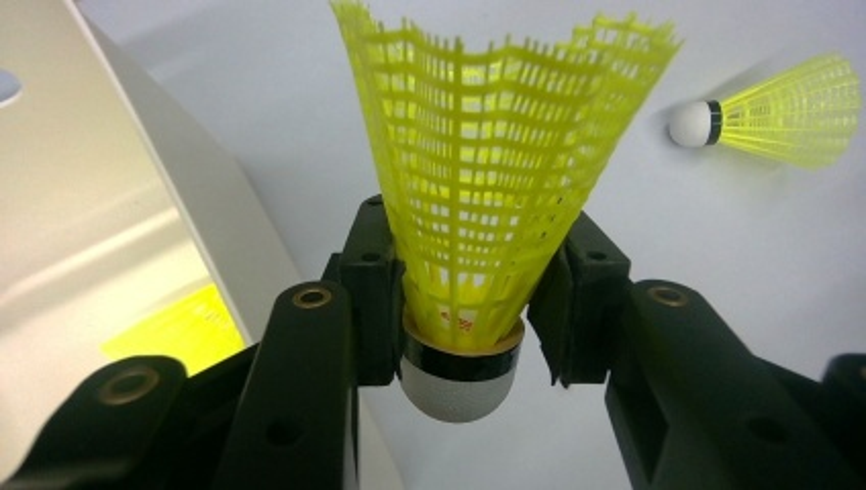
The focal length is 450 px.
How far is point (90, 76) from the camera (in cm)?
19.0
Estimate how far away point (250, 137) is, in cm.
26.4
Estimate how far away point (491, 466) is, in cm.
25.2
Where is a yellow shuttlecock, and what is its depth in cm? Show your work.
Position in the image: (789, 119)
Edges: (757, 85), (785, 162)
Span in pixels = sqrt((785 - 757)^2 + (162 - 85)^2) = 82 px
Real span ≈ 4.8 cm
Depth = focal length * real span / span in pixels = 450 * 4.8 / 82 = 26.3 cm
